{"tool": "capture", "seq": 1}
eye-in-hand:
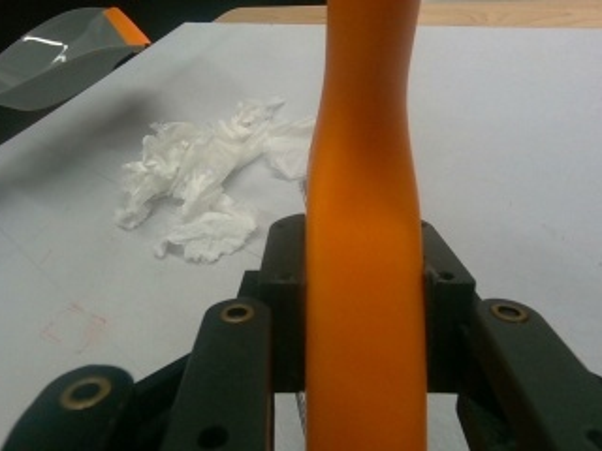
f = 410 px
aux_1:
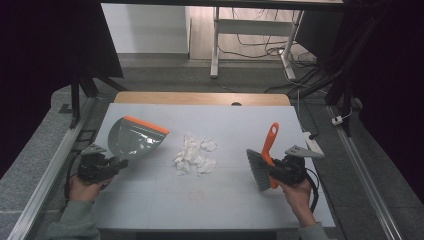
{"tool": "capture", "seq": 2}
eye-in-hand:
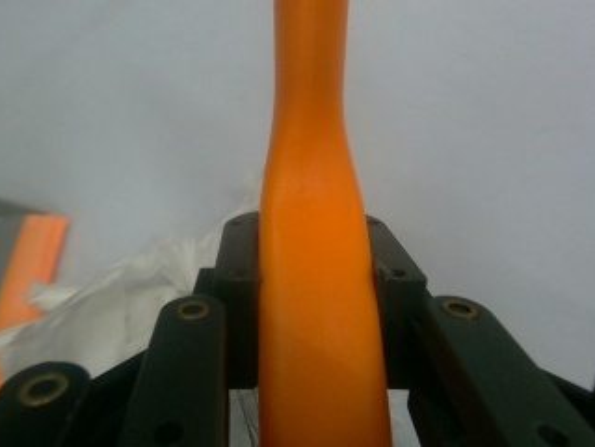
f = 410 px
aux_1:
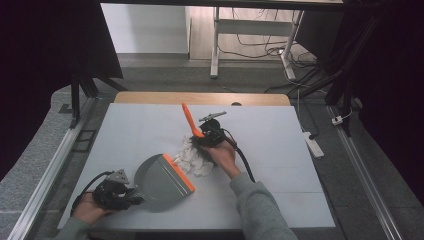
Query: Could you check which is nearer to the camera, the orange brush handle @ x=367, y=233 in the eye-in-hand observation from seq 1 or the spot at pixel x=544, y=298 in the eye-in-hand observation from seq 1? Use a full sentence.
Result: Between the orange brush handle @ x=367, y=233 in the eye-in-hand observation from seq 1 and the spot at pixel x=544, y=298 in the eye-in-hand observation from seq 1, the lens is nearest to the orange brush handle @ x=367, y=233 in the eye-in-hand observation from seq 1.
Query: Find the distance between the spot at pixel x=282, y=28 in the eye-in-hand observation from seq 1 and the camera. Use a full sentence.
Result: Measured from the camera, the spot at pixel x=282, y=28 in the eye-in-hand observation from seq 1 is 50 cm away.
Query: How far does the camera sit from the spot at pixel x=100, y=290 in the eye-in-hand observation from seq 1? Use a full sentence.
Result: From where the picture was taken, the spot at pixel x=100, y=290 in the eye-in-hand observation from seq 1 is about 28 cm away.
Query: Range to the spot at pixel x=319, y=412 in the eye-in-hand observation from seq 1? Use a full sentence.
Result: From where the picture was taken, the spot at pixel x=319, y=412 in the eye-in-hand observation from seq 1 is about 7 cm away.
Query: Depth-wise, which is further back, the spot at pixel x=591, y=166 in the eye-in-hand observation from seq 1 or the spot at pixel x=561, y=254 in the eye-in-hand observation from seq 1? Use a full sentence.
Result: In terms of distance to the camera, between the spot at pixel x=591, y=166 in the eye-in-hand observation from seq 1 and the spot at pixel x=561, y=254 in the eye-in-hand observation from seq 1 the larger belongs to the spot at pixel x=591, y=166 in the eye-in-hand observation from seq 1.
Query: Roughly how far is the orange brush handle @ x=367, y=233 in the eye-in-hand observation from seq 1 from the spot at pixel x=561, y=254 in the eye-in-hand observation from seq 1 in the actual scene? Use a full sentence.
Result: As the crow flies, the orange brush handle @ x=367, y=233 in the eye-in-hand observation from seq 1 to the spot at pixel x=561, y=254 in the eye-in-hand observation from seq 1 is 17 cm.
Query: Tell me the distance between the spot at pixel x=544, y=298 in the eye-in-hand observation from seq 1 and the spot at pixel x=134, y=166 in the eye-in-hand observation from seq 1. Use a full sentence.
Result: In the real scene, the spot at pixel x=544, y=298 in the eye-in-hand observation from seq 1 and the spot at pixel x=134, y=166 in the eye-in-hand observation from seq 1 are separated by 30 cm, point to point.
